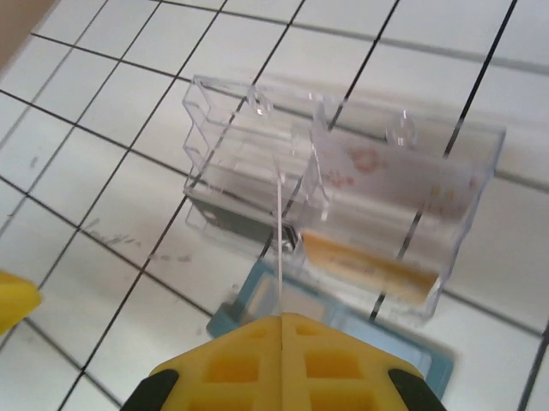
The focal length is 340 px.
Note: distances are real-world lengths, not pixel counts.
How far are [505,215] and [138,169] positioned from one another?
0.336m

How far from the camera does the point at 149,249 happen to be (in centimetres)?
32.1

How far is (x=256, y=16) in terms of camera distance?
0.384 meters

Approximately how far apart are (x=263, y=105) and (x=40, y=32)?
412 mm

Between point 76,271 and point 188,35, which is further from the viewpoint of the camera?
point 188,35

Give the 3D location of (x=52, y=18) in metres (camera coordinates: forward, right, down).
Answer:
(0.508, -0.335, -0.289)

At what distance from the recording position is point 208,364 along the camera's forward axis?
6.7cm

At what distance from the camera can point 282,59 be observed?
35.2 centimetres

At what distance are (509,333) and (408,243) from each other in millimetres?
84

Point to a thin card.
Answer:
(278, 231)

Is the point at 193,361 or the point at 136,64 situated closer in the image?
the point at 193,361

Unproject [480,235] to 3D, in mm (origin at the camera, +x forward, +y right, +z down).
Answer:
(244, 150, 19)

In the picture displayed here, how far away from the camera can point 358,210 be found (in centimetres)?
27.6

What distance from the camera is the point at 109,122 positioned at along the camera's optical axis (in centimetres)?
39.6

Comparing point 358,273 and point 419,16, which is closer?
point 358,273

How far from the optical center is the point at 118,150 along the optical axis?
376mm

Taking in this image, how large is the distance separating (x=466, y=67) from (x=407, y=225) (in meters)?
0.153

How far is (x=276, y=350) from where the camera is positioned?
70mm
